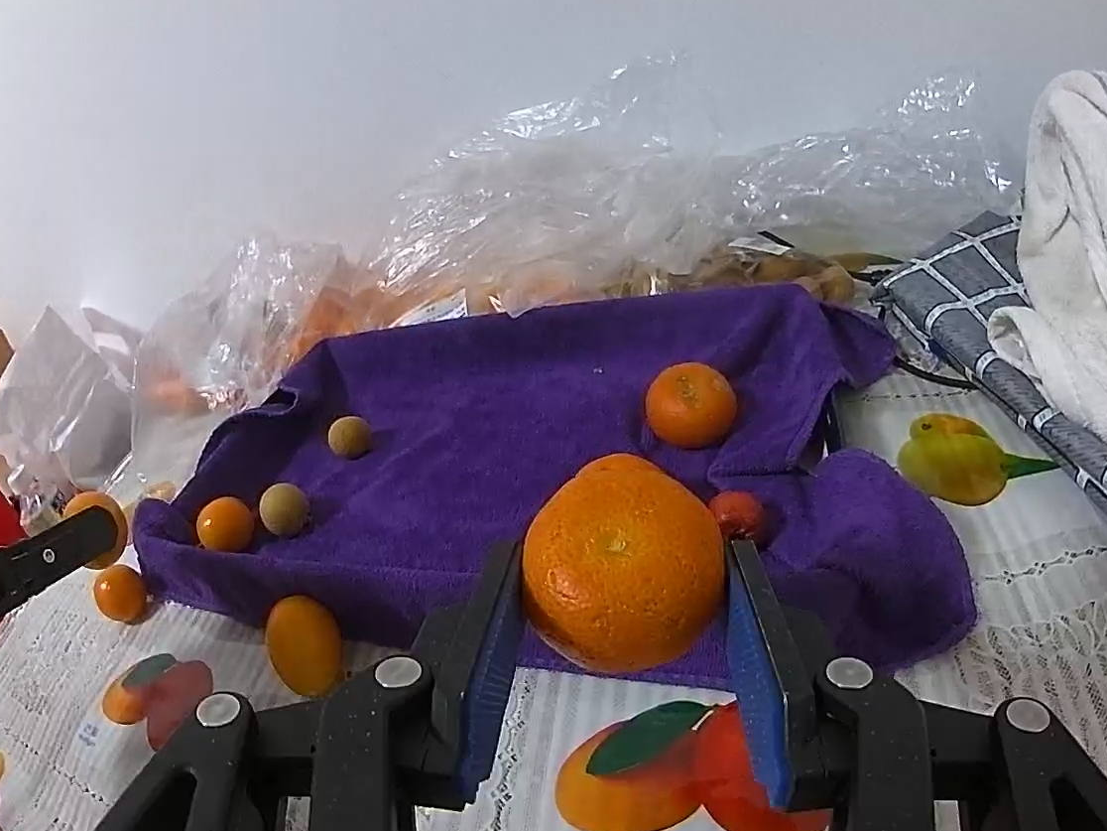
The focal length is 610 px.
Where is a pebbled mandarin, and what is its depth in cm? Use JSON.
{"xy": [622, 581], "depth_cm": 10.2}
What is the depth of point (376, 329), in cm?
39.5
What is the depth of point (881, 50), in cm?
35.1
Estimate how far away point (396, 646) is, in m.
0.212
